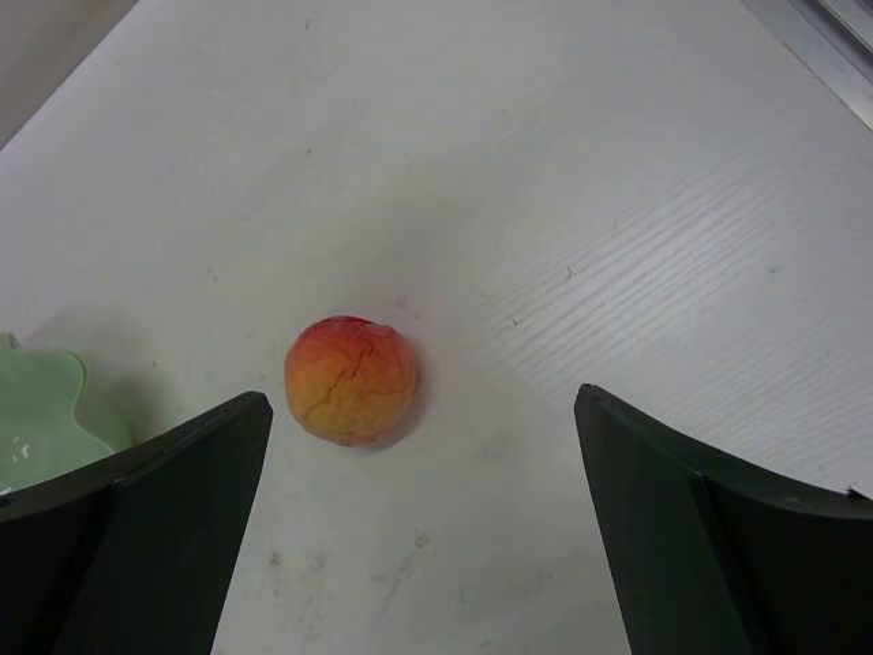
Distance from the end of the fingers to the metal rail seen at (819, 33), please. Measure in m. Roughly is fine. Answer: My estimate: 0.27 m.
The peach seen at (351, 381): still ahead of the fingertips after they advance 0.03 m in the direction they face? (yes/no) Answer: yes
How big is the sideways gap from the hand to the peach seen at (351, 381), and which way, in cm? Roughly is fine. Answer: About 4 cm to the left.
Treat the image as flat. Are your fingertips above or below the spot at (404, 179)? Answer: The fingertips appear below the spot at (404, 179) in the image.
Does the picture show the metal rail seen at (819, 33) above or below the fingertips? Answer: In the picture, the metal rail seen at (819, 33) is above the fingertips.
